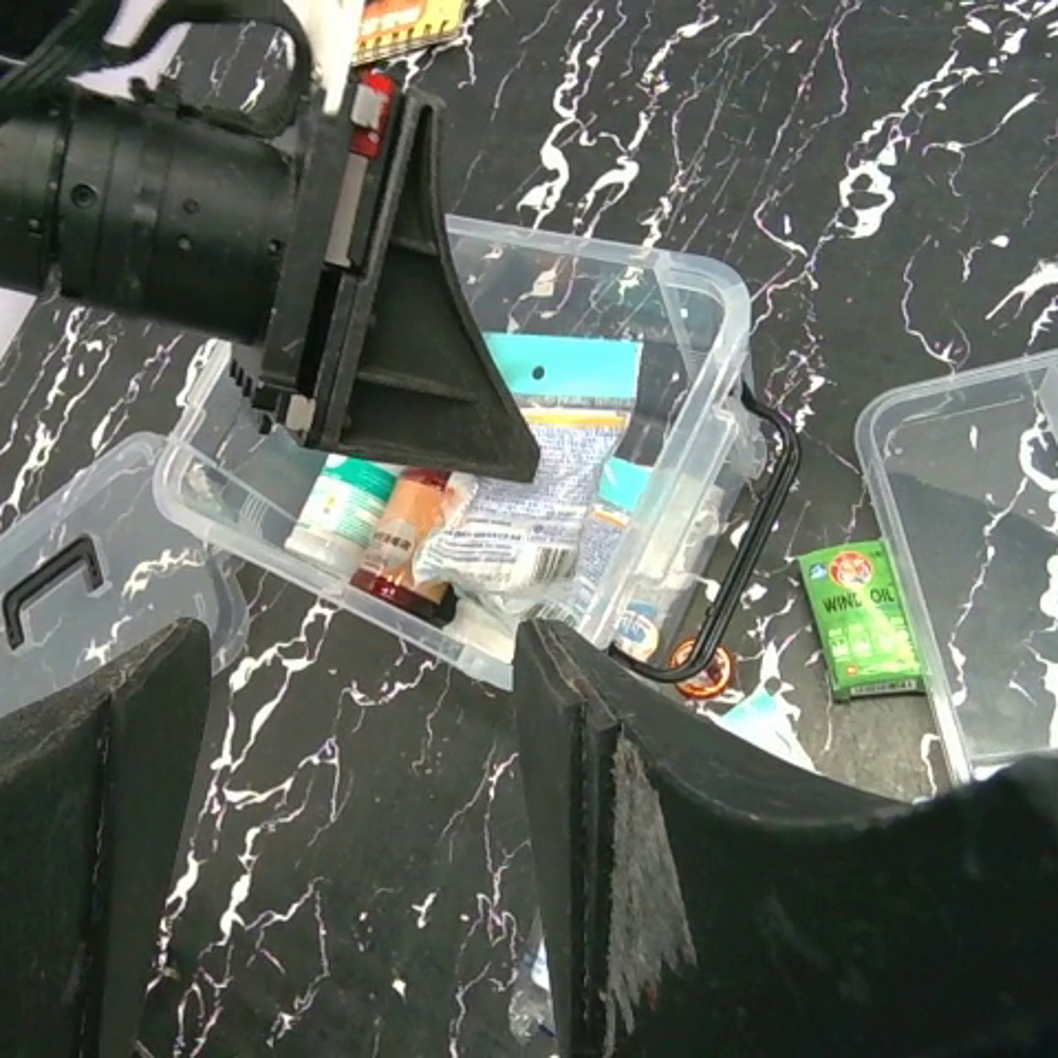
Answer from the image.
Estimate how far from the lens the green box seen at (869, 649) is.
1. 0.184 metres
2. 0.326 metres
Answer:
2. 0.326 metres
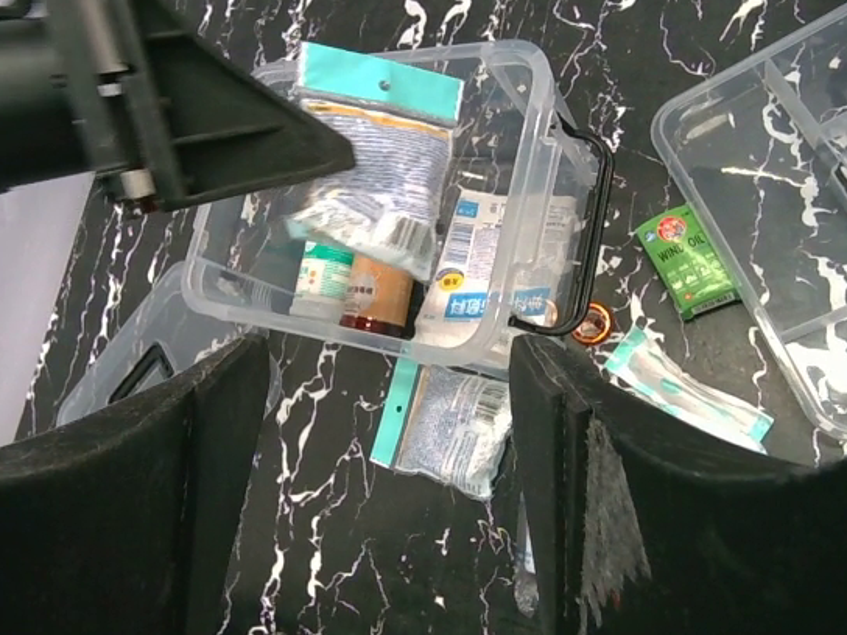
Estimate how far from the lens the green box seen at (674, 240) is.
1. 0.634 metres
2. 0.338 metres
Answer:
2. 0.338 metres
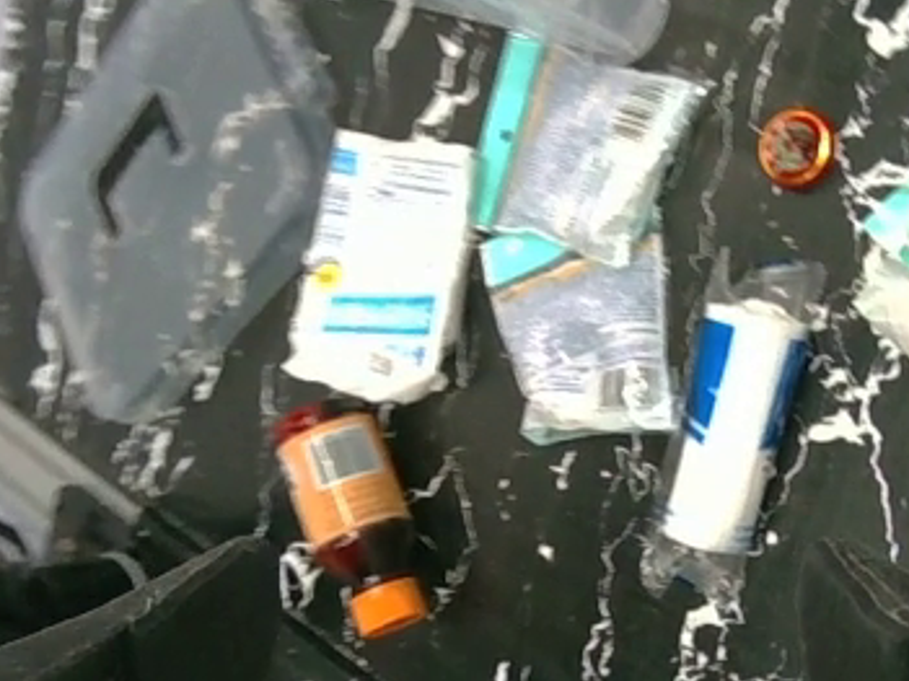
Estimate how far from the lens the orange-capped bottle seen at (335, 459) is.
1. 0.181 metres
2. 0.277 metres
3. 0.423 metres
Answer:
3. 0.423 metres
